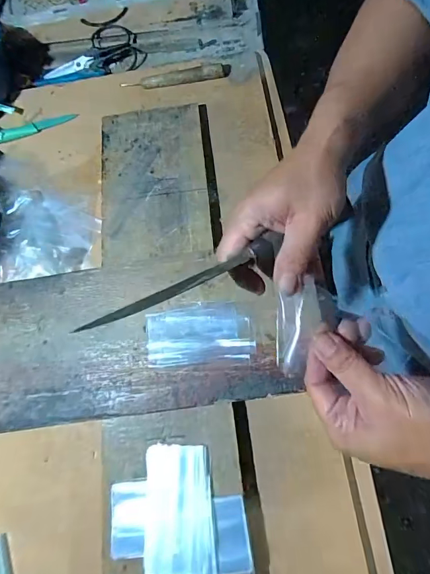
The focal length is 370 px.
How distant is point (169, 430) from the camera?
492 millimetres

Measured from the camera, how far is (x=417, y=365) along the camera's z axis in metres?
0.42

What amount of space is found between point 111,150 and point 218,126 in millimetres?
177

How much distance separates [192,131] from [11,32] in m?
0.41

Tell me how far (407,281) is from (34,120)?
0.64 m

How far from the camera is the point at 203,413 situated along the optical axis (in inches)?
19.33

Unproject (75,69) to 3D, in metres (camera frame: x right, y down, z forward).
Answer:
(-0.268, -0.416, 0.641)

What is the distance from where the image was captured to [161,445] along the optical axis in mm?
487

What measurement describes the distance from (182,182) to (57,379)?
307 mm

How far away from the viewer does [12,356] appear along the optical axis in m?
0.50

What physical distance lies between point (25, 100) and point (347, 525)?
0.79m

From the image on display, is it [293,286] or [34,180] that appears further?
[34,180]

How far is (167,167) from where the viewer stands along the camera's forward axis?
55.4cm

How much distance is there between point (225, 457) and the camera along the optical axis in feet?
1.59

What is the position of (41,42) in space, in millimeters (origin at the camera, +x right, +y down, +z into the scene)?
(-331, -463, 625)

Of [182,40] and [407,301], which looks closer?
[407,301]

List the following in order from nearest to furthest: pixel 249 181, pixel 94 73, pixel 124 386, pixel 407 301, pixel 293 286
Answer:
1. pixel 293 286
2. pixel 407 301
3. pixel 124 386
4. pixel 249 181
5. pixel 94 73

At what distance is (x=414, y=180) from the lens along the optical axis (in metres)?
0.29

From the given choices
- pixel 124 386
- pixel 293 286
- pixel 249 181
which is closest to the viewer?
pixel 293 286

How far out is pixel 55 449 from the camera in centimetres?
53.3

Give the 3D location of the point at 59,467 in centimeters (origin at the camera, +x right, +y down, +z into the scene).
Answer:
(-19.5, 21.3, 53.0)

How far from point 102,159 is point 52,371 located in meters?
0.31

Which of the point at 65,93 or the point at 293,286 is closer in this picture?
the point at 293,286
